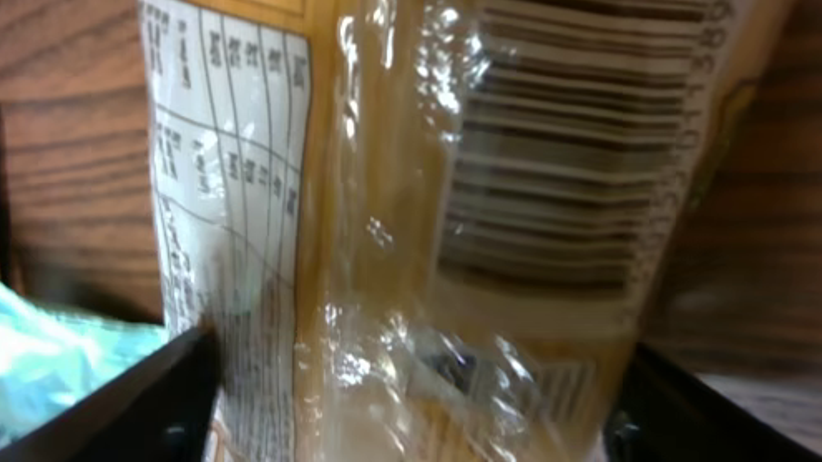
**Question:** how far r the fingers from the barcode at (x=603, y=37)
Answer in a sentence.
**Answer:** The barcode at (x=603, y=37) sits 2.7 in from the gripper's fingertips.

